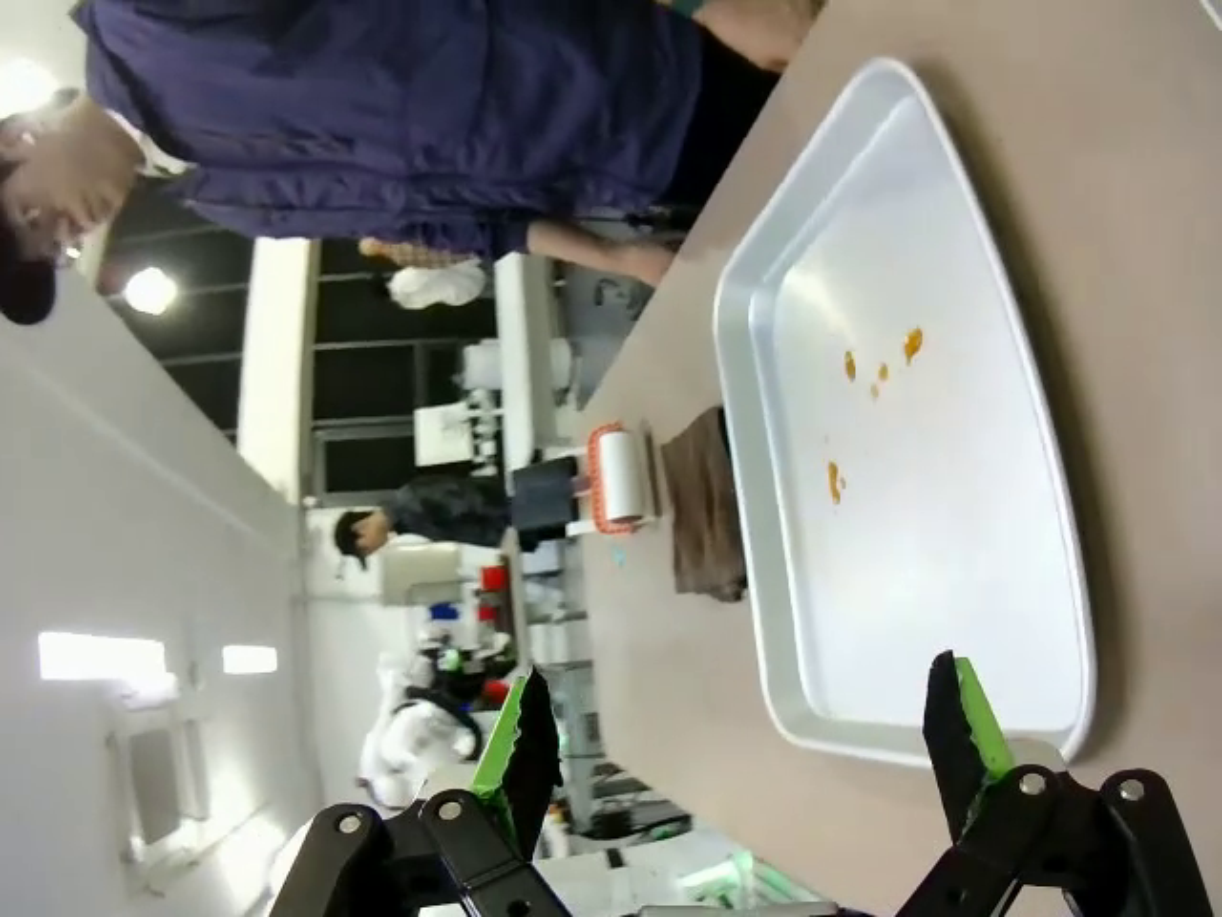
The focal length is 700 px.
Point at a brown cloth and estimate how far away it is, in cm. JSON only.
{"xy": [711, 568], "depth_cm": 62.0}
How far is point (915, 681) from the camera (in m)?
0.35
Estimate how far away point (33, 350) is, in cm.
189.3
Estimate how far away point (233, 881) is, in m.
2.87
